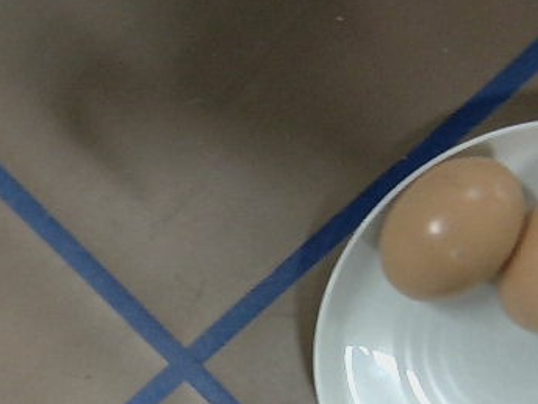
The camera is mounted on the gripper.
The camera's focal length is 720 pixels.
[request] Would the test x < width / 2 evaluate to true for the brown egg @ (x=452, y=227)?
[reply] no
[request] If the brown egg @ (x=452, y=227) were dragged vertically to the bottom of the photo, would the bottom-left quarter contain it?
[reply] no
[request] Between saying the plate @ (x=427, y=387) is on the photo's right and saying it is on the photo's left, which is accurate, the second or the first?
[reply] the first
